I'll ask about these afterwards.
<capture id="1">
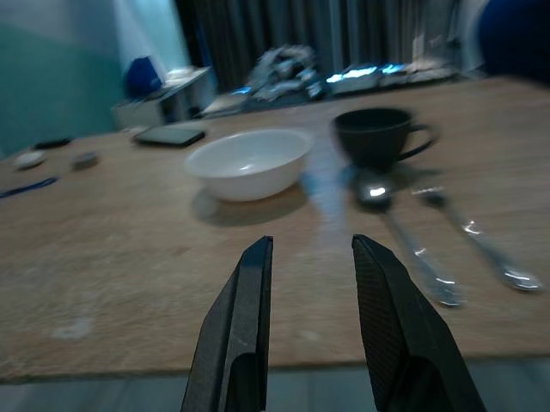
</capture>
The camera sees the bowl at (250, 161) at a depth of 47 centimetres.
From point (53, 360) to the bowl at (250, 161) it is 30 centimetres.
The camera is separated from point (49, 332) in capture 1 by 27 centimetres.
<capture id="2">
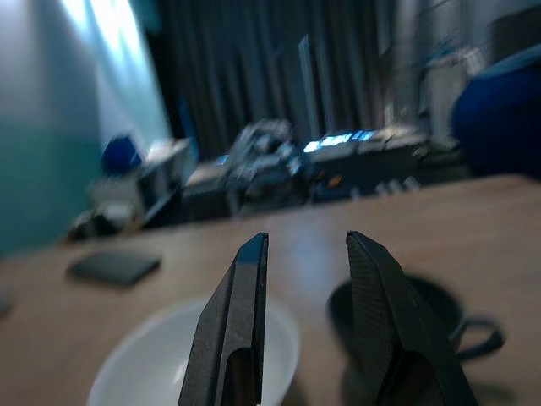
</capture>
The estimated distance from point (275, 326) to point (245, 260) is 22 centimetres.
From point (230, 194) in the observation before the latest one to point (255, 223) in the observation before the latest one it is 5 centimetres.
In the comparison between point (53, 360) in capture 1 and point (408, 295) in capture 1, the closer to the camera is point (408, 295) in capture 1.
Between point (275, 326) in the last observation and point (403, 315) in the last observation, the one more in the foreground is point (403, 315) in the last observation.
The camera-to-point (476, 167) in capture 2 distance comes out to 89 centimetres.
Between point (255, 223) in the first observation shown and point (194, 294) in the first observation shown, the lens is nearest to point (194, 294) in the first observation shown.
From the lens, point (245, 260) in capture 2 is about 9 centimetres away.
